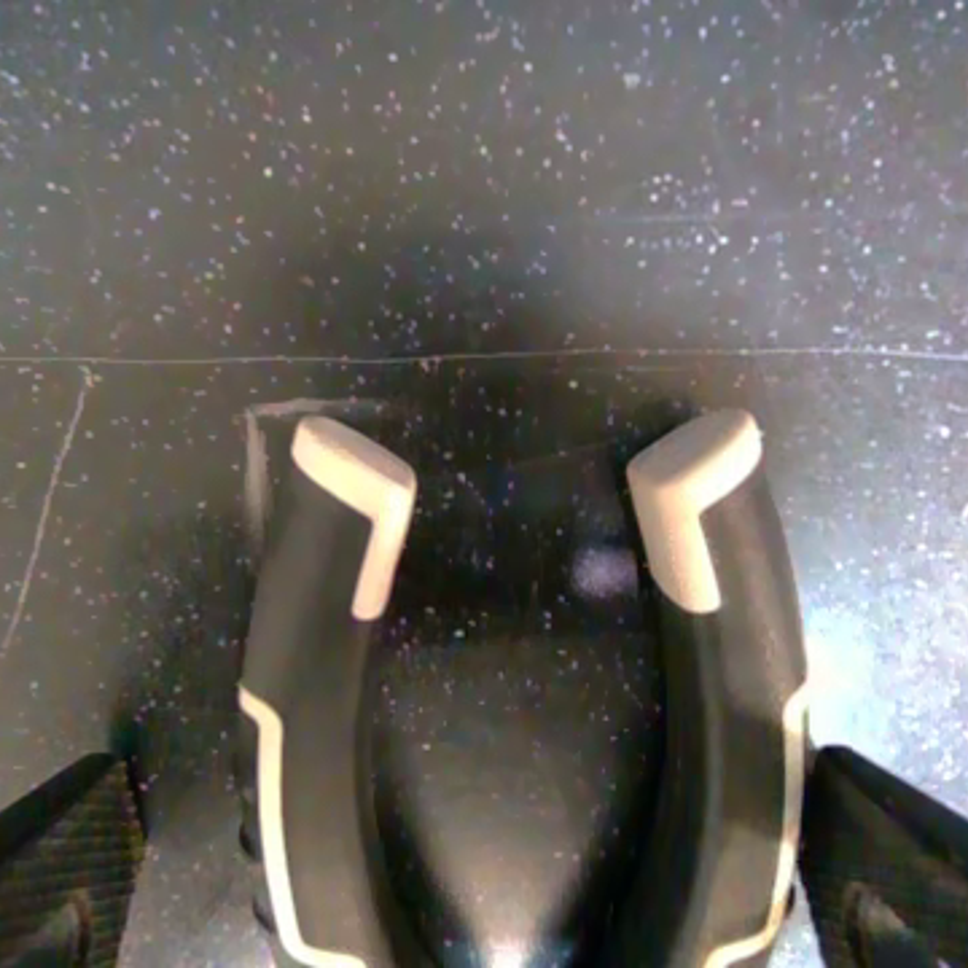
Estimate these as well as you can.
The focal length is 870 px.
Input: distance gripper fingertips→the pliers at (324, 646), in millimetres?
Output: Around 28 millimetres to the pliers at (324, 646).
